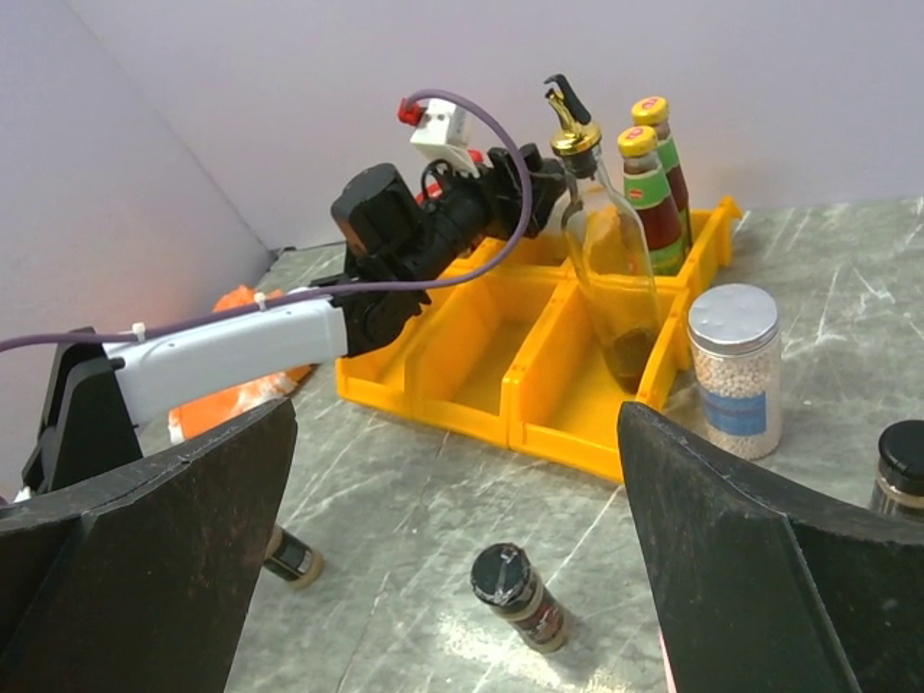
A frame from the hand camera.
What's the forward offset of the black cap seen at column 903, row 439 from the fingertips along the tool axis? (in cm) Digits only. 9.0
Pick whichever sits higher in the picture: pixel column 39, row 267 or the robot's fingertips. pixel column 39, row 267
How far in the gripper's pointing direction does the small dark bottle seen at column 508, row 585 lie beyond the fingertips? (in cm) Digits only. 3.2
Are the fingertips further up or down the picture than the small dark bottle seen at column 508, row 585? up
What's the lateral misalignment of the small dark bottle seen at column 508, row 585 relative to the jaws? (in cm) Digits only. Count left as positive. -2.8
